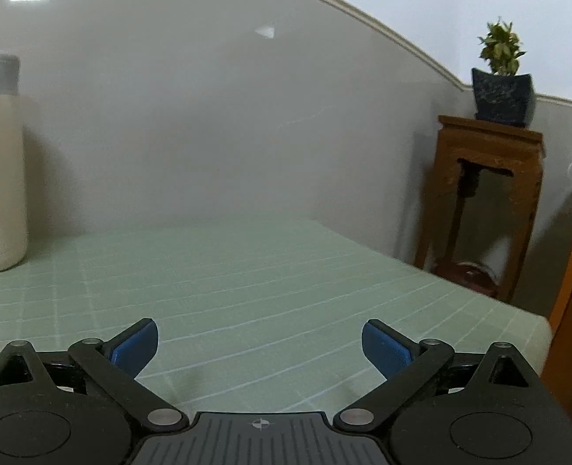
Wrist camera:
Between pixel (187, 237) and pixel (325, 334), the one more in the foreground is pixel (325, 334).
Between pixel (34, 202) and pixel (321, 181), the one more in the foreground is pixel (34, 202).
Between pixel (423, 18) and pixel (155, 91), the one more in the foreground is pixel (155, 91).
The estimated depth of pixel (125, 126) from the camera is 0.449 m.
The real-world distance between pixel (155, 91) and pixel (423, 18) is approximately 0.907 m.
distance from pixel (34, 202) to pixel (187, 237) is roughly 0.257 m
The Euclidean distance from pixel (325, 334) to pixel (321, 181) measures 0.498 m.
